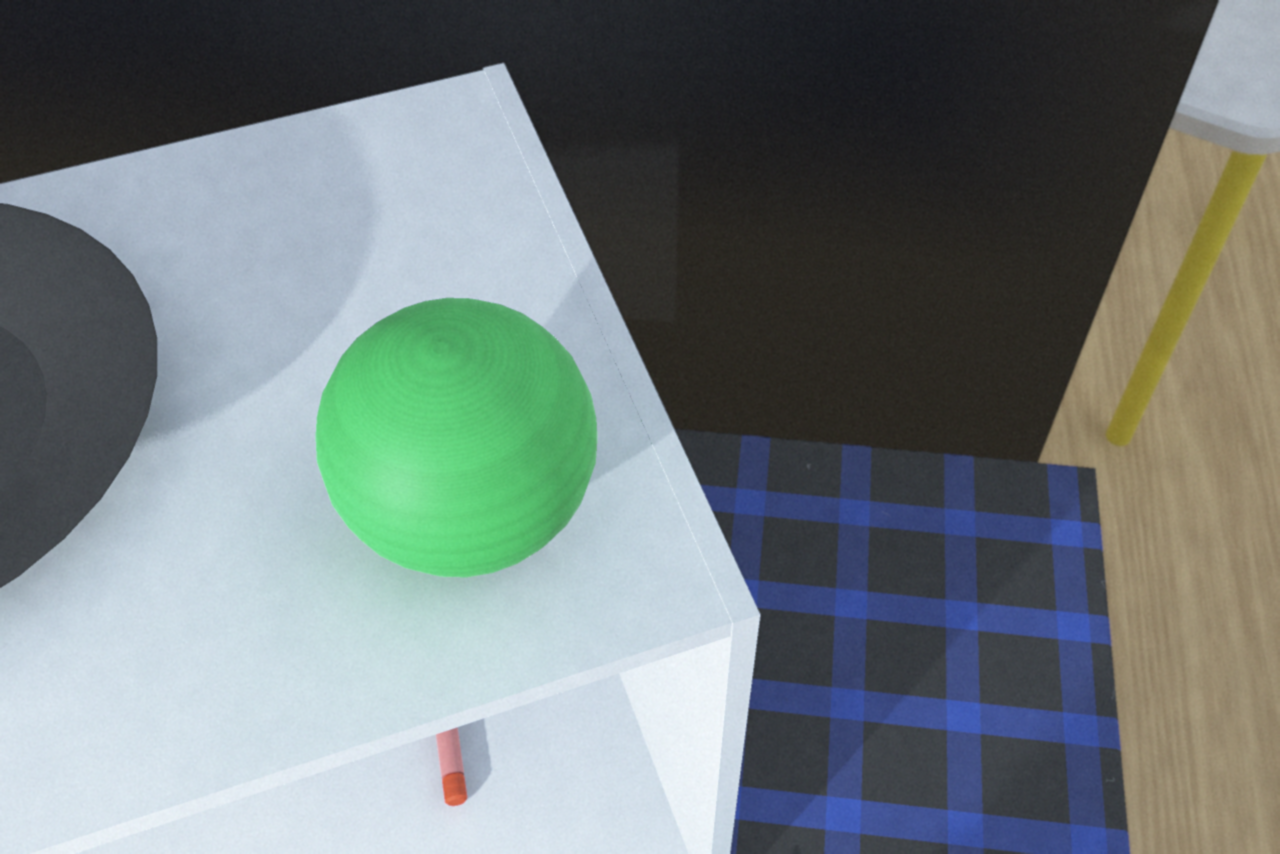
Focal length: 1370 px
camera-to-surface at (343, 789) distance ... 535 millimeters
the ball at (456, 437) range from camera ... 294 millimeters
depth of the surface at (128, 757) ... 315 millimeters
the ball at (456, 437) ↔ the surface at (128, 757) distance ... 110 millimeters
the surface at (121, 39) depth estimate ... 633 millimeters
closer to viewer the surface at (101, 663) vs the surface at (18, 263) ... the surface at (101, 663)
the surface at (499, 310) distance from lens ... 316 millimeters
